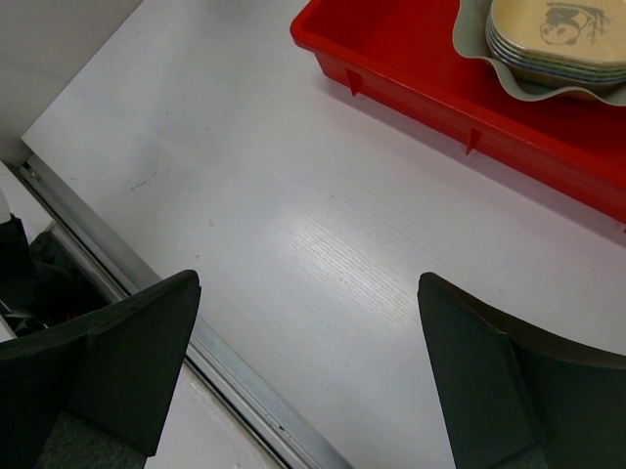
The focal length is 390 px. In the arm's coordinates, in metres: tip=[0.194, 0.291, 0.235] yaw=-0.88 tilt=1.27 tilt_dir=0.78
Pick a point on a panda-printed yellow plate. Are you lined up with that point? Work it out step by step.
Panda-printed yellow plate: pixel (579, 31)
Going straight down, the gripper lands at: (389, 340)
Error right in the picture ≈ 0.200 m
Error up in the picture ≈ 0.267 m
Picture right, in the arm's axes = (cos(yaw), sin(yaw)) = (cos(-0.88), sin(-0.88)) = (0.637, -0.771)
Picture up, in the arm's axes = (-sin(yaw), cos(yaw)) = (0.771, 0.637)
Move = error right * picture right + error up * picture up = 0.200 * (0.637, -0.771) + 0.267 * (0.771, 0.637) = (0.333, 0.016) m
New position = tip + move = (0.194, 0.291) + (0.333, 0.016) = (0.527, 0.307) m
Length of the move = sqrt(0.333^2 + 0.016^2) = 0.333 m
Lined up (within 0.02 m)? 0.333 >= 0.02, so no
